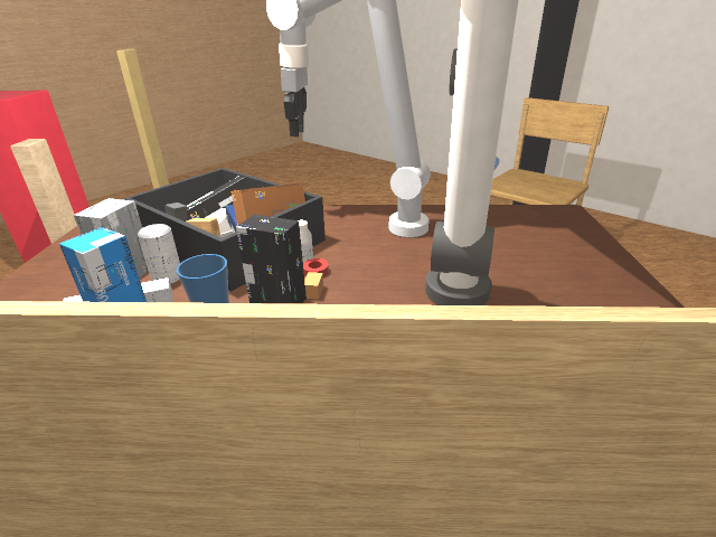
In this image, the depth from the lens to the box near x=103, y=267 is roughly 28.5 inches.
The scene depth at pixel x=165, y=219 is 39.2 inches.
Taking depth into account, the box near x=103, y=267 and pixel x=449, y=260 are 23.7 inches apart.
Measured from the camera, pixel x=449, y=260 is 32.5 inches away.
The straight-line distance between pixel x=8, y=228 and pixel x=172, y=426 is 96.4 inches.
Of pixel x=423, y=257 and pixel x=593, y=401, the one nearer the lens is pixel x=593, y=401.
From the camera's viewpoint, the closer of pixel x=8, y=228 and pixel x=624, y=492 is pixel x=624, y=492.
